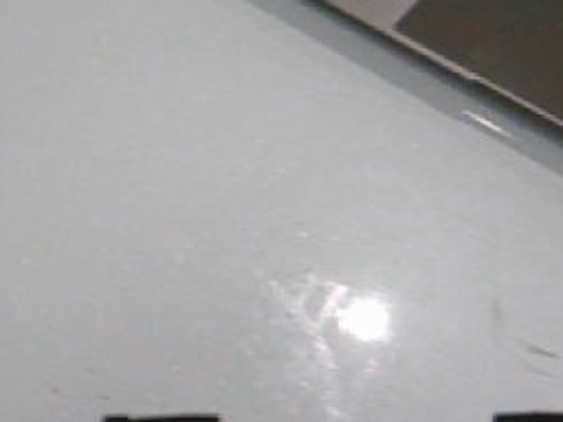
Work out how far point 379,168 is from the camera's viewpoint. 0.429 m
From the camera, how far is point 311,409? 0.371 m
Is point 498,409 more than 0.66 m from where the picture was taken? nope
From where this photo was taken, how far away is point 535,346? 0.388 m
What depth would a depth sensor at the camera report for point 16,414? 0.367 m
